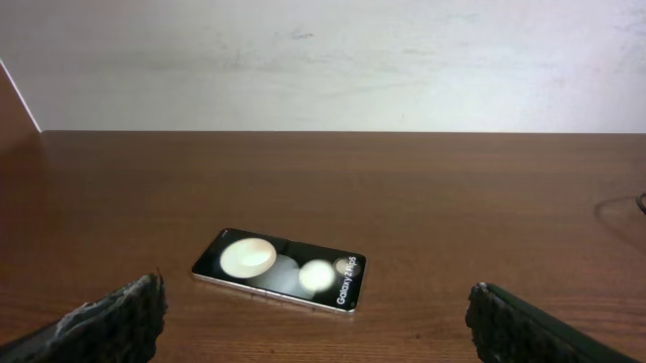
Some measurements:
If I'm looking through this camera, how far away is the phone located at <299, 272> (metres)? 0.316 m
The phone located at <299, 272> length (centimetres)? 16.4 cm
